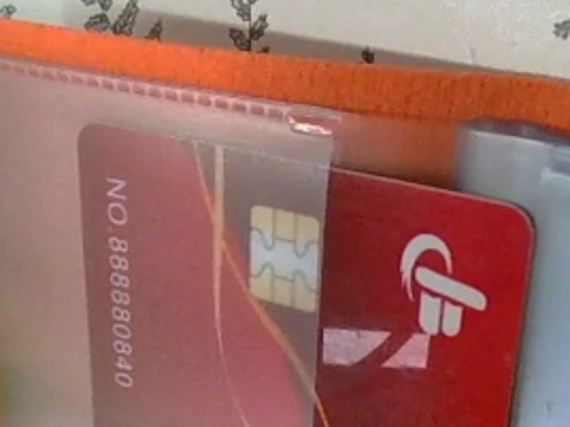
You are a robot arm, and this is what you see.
**Question:** I need to know if the spot at pixel x=526, y=311 is closer than 50 millimeters to the camera. Write 1 for yes and 0 for no.
**Answer:** 0

**Question:** I need to know if the red credit card seen at x=409, y=387 is closer than 60 millimeters to the camera. Write 1 for yes and 0 for no.
**Answer:** 0

**Question:** I need to know if the spot at pixel x=390, y=24 is closer than 200 millimeters to the camera. Write 1 for yes and 0 for no.
**Answer:** 1

**Question:** I need to know if the spot at pixel x=141, y=137 is closer than 170 millimeters to the camera. Write 1 for yes and 0 for no.
**Answer:** 1

**Question:** I need to know if the spot at pixel x=551, y=277 is closer than 180 millimeters to the camera. Write 1 for yes and 0 for no.
**Answer:** 1

**Question:** I need to know if the spot at pixel x=509, y=234 is closer than 60 millimeters to the camera. Write 1 for yes and 0 for no.
**Answer:** 0

